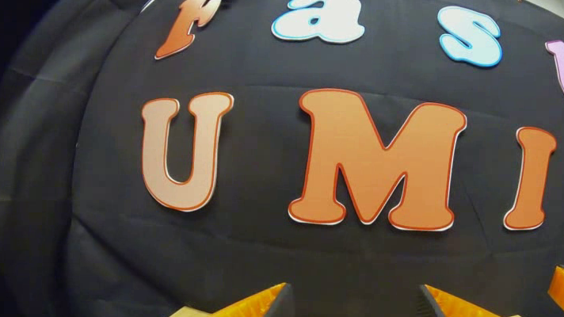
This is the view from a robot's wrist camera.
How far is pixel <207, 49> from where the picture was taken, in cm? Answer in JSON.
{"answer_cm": 59.0}

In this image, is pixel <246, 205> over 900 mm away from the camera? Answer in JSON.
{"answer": false}

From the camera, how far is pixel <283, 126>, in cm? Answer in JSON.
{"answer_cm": 53.8}

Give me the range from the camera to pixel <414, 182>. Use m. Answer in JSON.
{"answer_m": 0.459}

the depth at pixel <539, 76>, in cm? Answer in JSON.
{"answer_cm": 37.9}

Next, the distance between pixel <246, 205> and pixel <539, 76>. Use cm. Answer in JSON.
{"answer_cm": 85.0}

